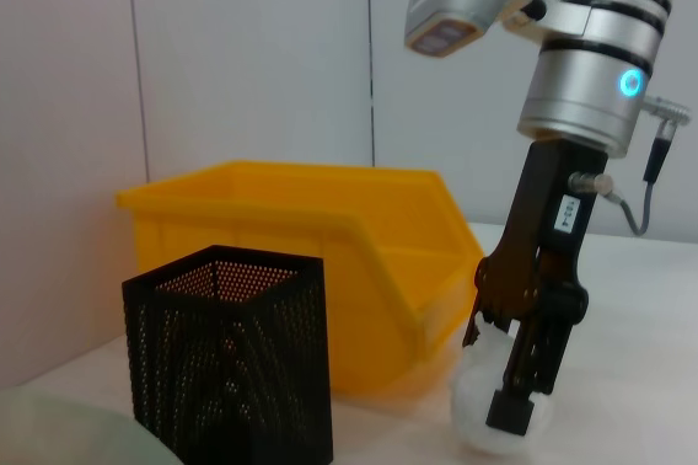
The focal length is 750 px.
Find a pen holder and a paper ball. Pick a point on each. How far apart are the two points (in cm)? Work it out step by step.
Pen holder: at (226, 367), depth ≈ 32.8 cm
Paper ball: at (477, 410), depth ≈ 37.1 cm
Difference across the image ≈ 12.3 cm
Depth difference = 37.1 − 32.8 = 4.3 cm
Distance = √(difference across the image² + depth difference²) = √(12.3² + 4.3²) = 13.0 cm
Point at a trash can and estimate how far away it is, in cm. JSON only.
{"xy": [302, 242], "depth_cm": 44.9}
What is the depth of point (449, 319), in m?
0.478
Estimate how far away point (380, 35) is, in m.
0.909
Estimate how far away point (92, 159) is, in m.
0.536
